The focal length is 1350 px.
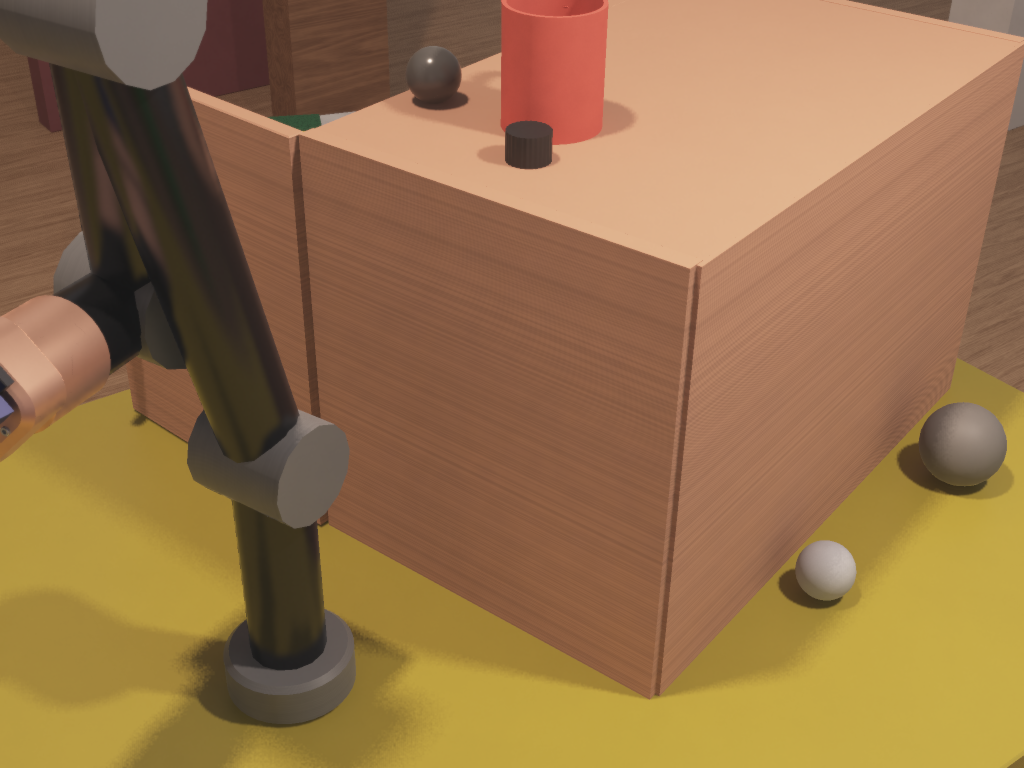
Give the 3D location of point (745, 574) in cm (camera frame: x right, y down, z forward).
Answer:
(17.2, 14.0, 98.9)

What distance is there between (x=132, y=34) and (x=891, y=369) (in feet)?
2.341

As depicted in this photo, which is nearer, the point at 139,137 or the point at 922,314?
the point at 139,137

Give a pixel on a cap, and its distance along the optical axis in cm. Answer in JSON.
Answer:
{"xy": [528, 145], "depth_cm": 85.5}

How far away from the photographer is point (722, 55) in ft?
3.462

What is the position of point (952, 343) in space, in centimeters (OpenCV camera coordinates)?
(40.1, -3.7, 122.6)

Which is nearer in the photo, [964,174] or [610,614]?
[610,614]

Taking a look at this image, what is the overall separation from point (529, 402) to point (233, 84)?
128.41 inches

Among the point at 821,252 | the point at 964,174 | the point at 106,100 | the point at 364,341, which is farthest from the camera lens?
the point at 964,174

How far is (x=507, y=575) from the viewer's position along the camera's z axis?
97.0 centimetres

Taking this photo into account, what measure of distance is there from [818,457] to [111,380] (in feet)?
6.143

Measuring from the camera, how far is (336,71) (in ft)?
11.306

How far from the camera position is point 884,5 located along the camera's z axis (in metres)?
4.725

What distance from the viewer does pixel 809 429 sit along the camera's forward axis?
992 millimetres

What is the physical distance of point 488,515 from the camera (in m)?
0.955

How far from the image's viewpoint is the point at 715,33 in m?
1.101

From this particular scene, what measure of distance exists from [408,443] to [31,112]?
10.431 feet

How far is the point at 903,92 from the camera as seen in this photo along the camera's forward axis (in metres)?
0.991
